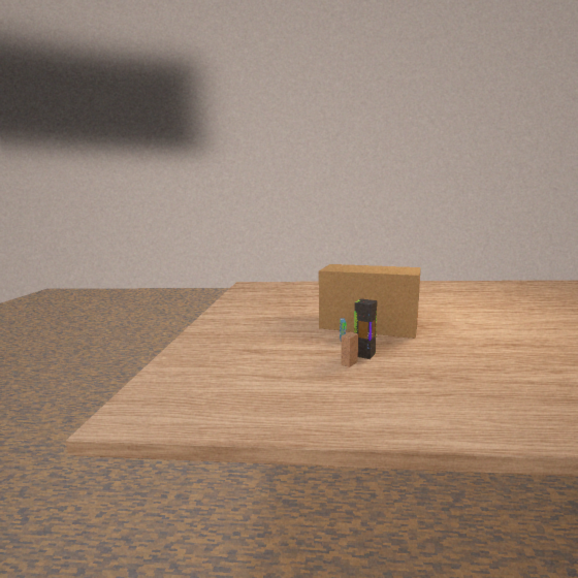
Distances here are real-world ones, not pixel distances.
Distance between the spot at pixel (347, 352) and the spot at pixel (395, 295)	244 mm
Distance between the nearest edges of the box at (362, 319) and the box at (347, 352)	23 mm
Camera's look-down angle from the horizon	13°
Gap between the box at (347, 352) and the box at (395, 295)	181 mm
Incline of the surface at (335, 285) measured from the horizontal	90°
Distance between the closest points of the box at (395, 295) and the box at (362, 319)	123 mm
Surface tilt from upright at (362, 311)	0°
